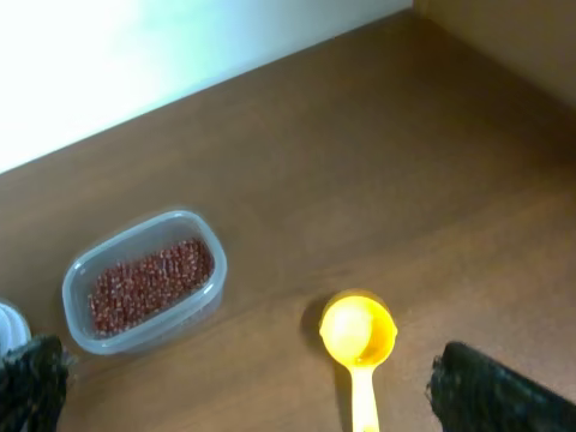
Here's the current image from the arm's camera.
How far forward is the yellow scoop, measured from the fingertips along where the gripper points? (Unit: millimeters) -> 228 mm
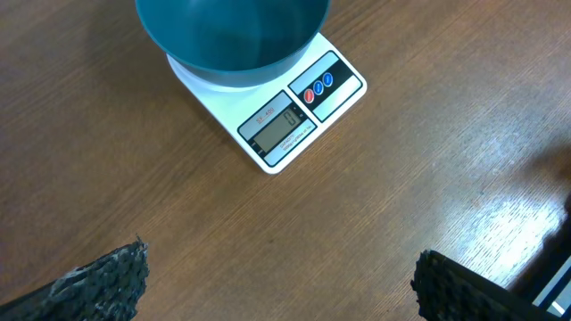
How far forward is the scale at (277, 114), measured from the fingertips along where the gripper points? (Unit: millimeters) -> 229 mm
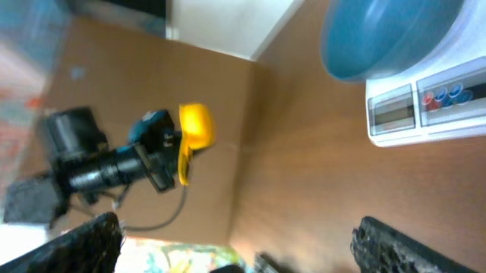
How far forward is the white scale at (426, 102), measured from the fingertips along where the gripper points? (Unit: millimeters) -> 198 mm
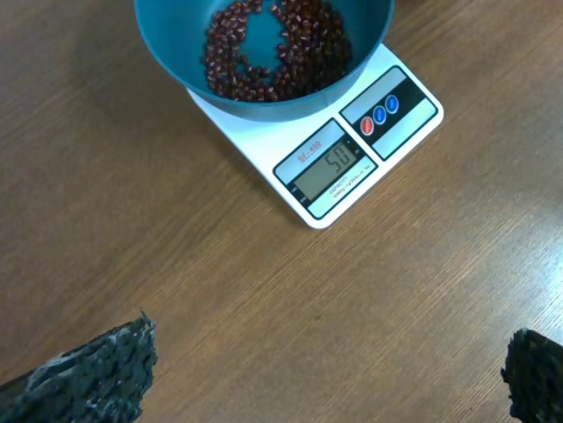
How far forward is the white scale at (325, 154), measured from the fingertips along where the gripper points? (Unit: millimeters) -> 230 mm
